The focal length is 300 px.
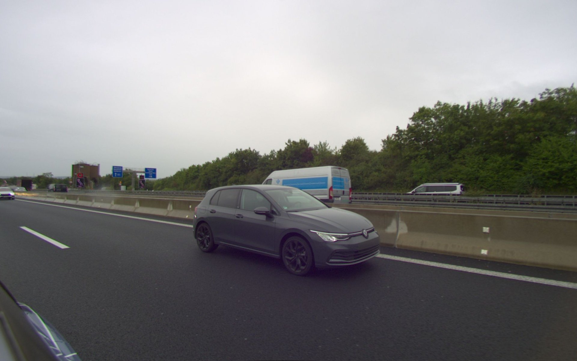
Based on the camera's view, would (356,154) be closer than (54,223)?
No

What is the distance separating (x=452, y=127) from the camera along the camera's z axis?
4280 cm

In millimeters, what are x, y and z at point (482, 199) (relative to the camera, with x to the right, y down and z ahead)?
(12492, 1187, 18867)

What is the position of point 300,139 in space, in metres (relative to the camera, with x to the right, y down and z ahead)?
(3.72, -9.00, 70.18)

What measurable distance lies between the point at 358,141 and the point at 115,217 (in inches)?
2123

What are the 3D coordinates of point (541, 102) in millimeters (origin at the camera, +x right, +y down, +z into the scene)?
(31428, -9112, 36578)

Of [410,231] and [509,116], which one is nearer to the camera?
[410,231]

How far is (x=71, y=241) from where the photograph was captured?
8113 mm

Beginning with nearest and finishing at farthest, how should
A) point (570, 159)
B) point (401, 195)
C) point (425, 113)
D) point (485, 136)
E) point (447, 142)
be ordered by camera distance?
1. point (401, 195)
2. point (570, 159)
3. point (485, 136)
4. point (447, 142)
5. point (425, 113)

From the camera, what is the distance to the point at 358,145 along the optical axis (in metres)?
58.8

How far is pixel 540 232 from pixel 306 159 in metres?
59.2

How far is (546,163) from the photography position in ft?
108

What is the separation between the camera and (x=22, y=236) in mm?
9078

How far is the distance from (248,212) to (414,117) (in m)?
49.0

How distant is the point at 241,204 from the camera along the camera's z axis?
6091 mm

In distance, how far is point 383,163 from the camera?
50.8 m

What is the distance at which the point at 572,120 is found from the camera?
35.2m

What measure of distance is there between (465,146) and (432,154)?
5335 mm

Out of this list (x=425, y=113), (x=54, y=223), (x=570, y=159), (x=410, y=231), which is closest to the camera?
(x=410, y=231)

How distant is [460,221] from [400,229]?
1.25 metres

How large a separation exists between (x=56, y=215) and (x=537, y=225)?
19.7m

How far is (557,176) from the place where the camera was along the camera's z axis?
32.5 meters
